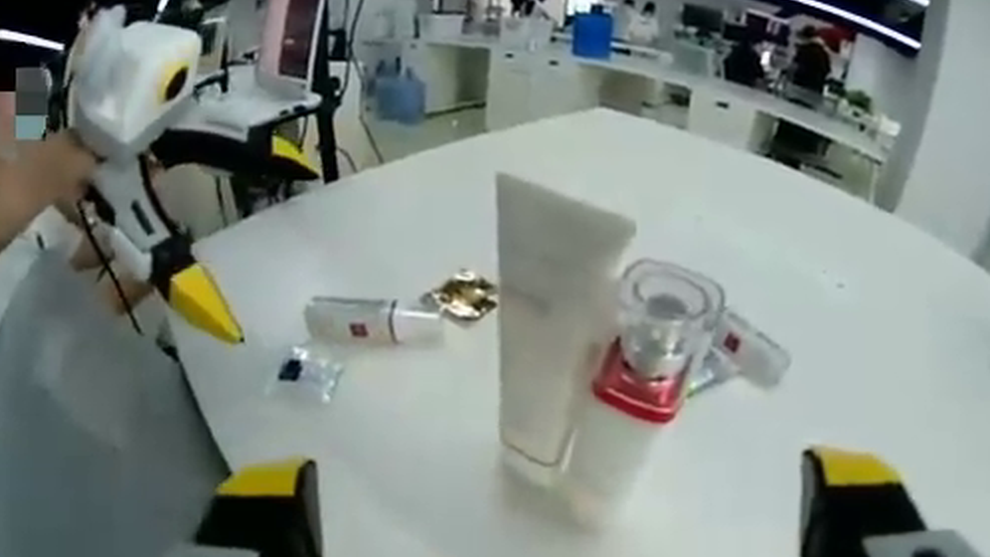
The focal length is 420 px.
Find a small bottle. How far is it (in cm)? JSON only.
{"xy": [670, 305], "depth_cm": 14.1}
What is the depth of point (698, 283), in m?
0.147
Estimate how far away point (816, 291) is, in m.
0.464
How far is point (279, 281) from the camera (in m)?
0.370
